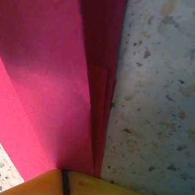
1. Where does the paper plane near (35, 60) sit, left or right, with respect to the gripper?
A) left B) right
A) left
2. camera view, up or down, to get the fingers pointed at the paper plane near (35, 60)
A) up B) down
A) up
